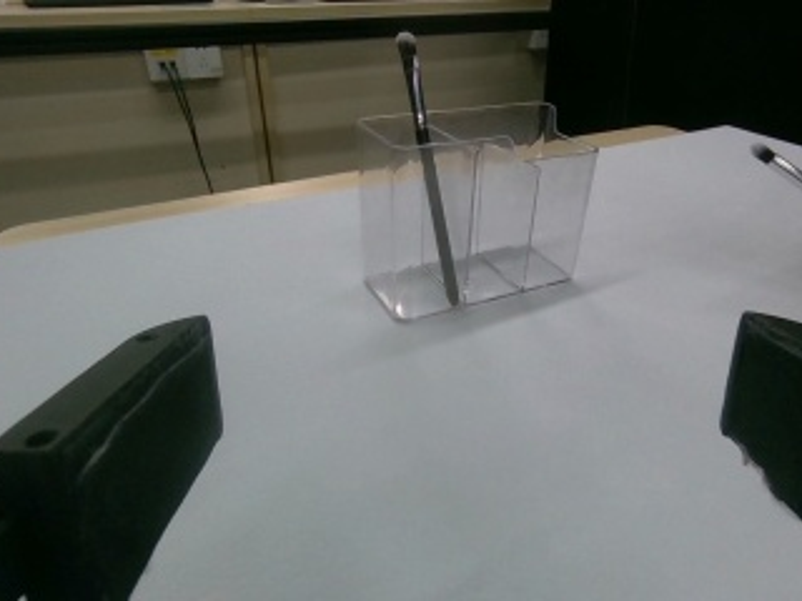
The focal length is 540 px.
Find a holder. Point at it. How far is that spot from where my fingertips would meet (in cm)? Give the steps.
Where the fingertips would meet: pixel (466, 331), depth ≈ 11.2 cm
Holder: pixel (515, 171), depth ≈ 28.6 cm
Ahead = object depth - fingertip depth = 28.6 - 11.2 = 17.4 cm
Right of the fingertips ≈ 4.2 cm
Down from the fingertips ≈ -7.4 cm
Straight-line distance = sqrt(ahead^2 + right^2 + down^2) = sqrt(17.4^2 + 4.2^2 + (-7.4)^2) = 19.4 cm
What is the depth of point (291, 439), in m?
0.232
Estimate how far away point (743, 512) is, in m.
0.204
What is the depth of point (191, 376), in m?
0.081
